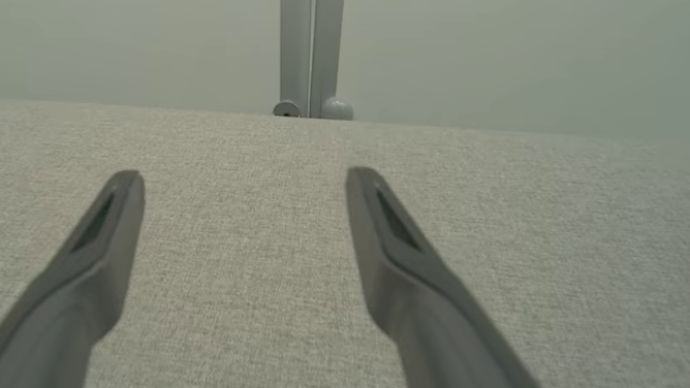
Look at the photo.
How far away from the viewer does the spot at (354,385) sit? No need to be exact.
7 inches
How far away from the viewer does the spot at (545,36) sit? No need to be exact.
22 inches
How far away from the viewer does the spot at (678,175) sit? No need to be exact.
12 inches
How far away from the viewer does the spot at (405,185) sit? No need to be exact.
11 inches
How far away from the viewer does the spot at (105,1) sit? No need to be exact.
21 inches
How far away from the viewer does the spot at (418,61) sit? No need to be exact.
22 inches
